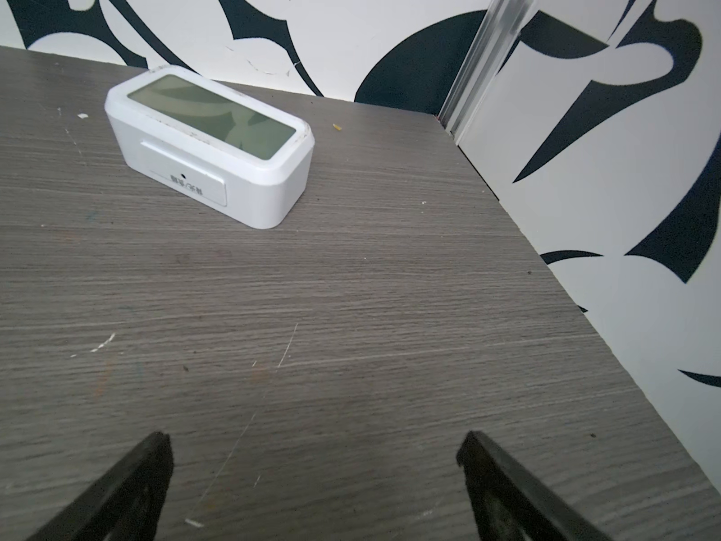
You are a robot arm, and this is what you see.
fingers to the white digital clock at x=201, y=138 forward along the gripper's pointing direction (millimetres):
151
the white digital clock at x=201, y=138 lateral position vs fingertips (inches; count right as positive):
-3
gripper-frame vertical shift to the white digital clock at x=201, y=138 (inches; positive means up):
3
